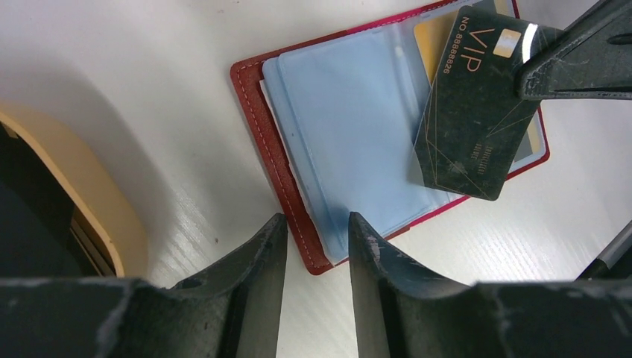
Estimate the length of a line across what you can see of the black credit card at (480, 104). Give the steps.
Real size ≈ 5.1 cm
Edge pixels: (432, 88), (529, 120)
Apparent size = √((529 - 432)² + (120 - 88)²) = 102 px
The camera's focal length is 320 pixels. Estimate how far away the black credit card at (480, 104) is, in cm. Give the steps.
Depth = focal length · real size / apparent size = 320 · 5.1 / 102 = 16.0 cm
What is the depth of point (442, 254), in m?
0.179
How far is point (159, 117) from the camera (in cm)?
13.4
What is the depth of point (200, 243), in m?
0.143
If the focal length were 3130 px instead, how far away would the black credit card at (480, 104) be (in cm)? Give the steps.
Depth = focal length · real size / apparent size = 3130 · 5.1 / 102 = 156.5 cm
